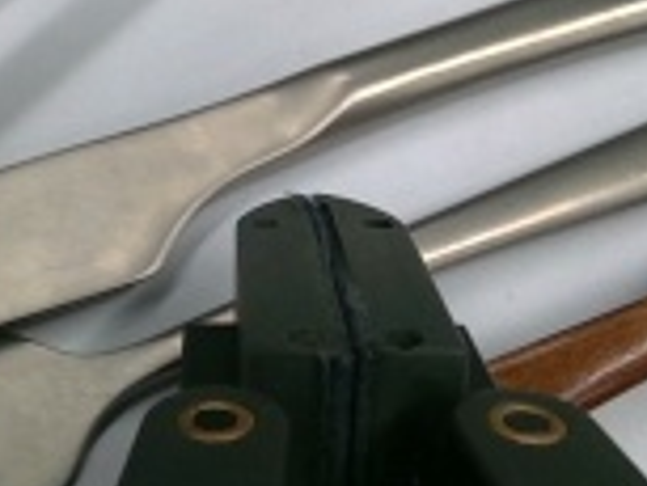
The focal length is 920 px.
Looking from the camera, how much further away is the spot at pixel [247, 196] than the spot at pixel [437, 479], in m? Answer in a sentence. Answer: The distance from the camera to the spot at pixel [247, 196] minus the distance to the spot at pixel [437, 479] comes out to 0.050 metres.
What's the distance to the spot at pixel [539, 10] from the camera position, in m? Tell me briefly. Answer: The spot at pixel [539, 10] sits 0.144 metres from the camera.
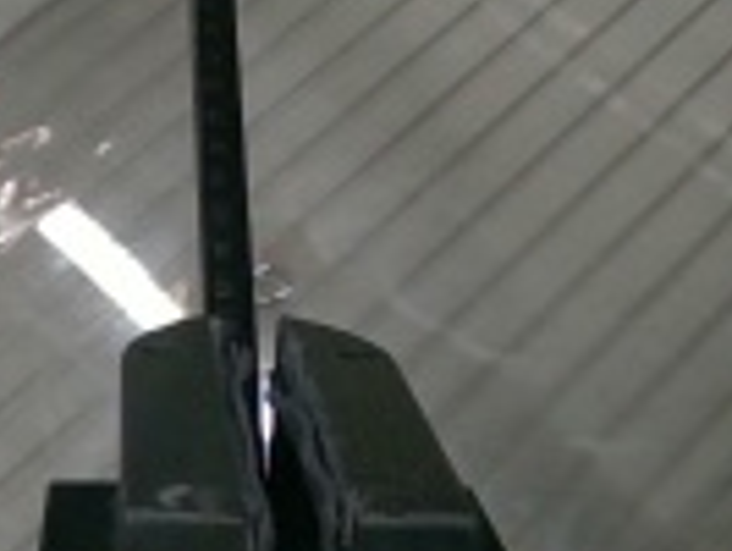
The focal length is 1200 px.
What's the distance to the spot at pixel [679, 245] from the camera position, in m? Tell me briefly. Answer: The spot at pixel [679, 245] sits 0.221 metres from the camera.
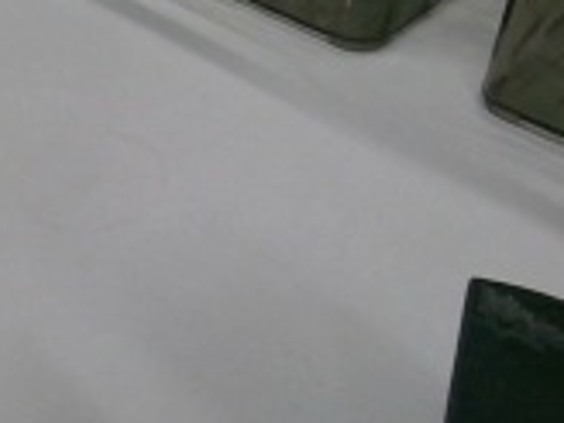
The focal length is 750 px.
What's the distance to the spot at pixel [187, 170] from the camera position, in m? Tell me briefly. Answer: The spot at pixel [187, 170] sits 0.199 metres from the camera.
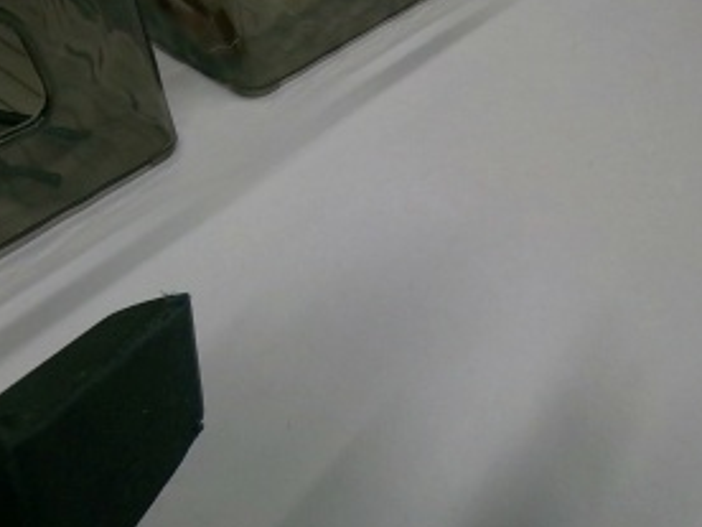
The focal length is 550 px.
What's the distance to the spot at pixel [507, 423] from the camera position, in m? Tell me briefly. Answer: The spot at pixel [507, 423] sits 0.137 metres from the camera.
